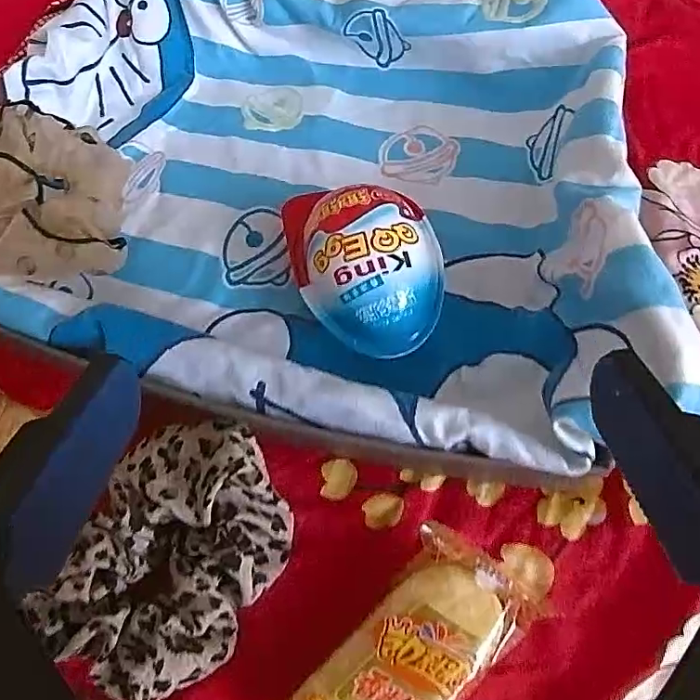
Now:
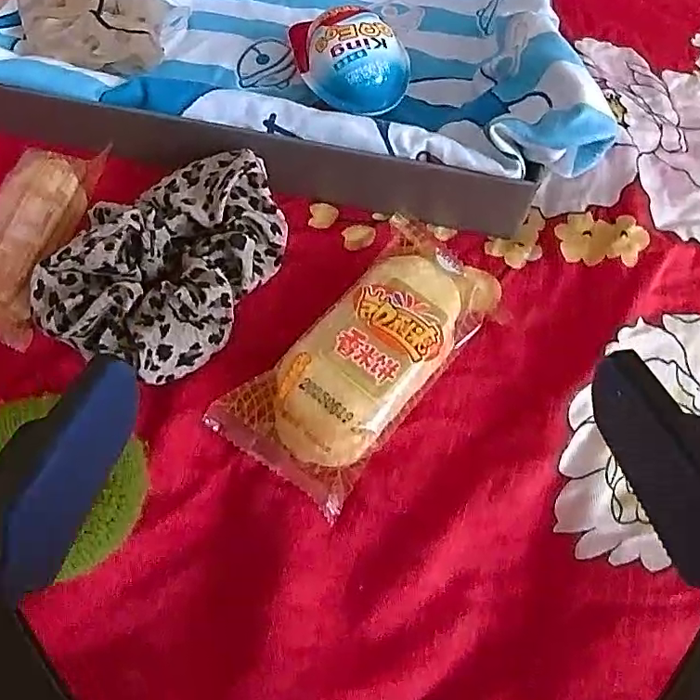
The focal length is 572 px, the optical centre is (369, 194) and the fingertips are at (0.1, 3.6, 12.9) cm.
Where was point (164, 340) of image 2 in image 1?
[159, 676]
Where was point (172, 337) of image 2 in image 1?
[168, 671]
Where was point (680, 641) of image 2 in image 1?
out of view
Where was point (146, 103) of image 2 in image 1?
[104, 346]
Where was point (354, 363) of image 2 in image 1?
out of view
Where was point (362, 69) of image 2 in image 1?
[378, 304]
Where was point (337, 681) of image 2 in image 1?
out of view
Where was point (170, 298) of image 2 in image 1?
[160, 626]
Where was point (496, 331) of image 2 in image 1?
[544, 626]
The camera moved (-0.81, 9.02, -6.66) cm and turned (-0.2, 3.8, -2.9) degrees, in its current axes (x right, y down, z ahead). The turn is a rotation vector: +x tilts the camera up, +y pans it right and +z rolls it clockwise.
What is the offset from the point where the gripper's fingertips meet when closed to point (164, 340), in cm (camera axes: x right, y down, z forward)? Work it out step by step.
Match in image 1: (159, 676)
Lens distortion: too large to triangulate
Depth by eye ≈ 17.7 cm
Right of the camera ≈ -6.8 cm
Down from the camera ≈ 4.8 cm
From the fingertips = (right, down, depth) − fingertips = (-6.8, 4.8, 17.7) − (0.1, 3.6, 12.9) = (-6.9, 1.2, 4.8) cm
If I closed now, would that point be between the fingertips? no
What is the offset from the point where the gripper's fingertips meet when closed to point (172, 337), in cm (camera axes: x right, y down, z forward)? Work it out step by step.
Match in image 1: (168, 671)
Lens distortion: too large to triangulate
Depth by eye ≈ 18.0 cm
Right of the camera ≈ -6.6 cm
Down from the camera ≈ 4.8 cm
From the fingertips = (right, down, depth) − fingertips = (-6.6, 4.8, 18.0) − (0.1, 3.6, 12.9) = (-6.7, 1.2, 5.1) cm
If I closed now, would that point be between the fingertips? no
